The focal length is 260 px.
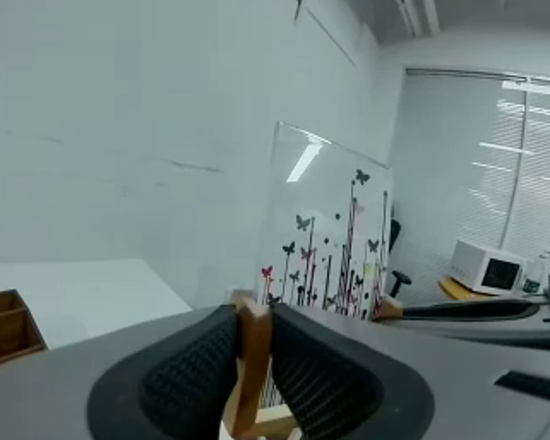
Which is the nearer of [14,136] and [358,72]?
[14,136]

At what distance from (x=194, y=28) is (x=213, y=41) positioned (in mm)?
106

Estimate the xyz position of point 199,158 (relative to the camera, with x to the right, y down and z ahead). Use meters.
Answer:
(-0.323, -0.261, 1.053)

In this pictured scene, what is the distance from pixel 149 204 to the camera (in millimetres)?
939

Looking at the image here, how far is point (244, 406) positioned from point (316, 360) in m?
0.054

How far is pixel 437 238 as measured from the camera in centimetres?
202.7

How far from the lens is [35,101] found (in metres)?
0.518

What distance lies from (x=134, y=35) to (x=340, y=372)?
1.016 meters

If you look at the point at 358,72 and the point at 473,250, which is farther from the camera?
the point at 358,72

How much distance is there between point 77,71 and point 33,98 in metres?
0.162

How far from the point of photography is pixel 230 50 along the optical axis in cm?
97.7

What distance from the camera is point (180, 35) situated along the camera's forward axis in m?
0.786

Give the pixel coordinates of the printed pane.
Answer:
[329,237]

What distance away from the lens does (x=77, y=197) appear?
717mm

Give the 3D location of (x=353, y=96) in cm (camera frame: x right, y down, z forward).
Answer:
(67.5, -100.9, 196.4)

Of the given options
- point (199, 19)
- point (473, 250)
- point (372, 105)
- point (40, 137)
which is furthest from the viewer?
point (372, 105)

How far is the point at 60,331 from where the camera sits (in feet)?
1.268

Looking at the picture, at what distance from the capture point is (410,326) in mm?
123
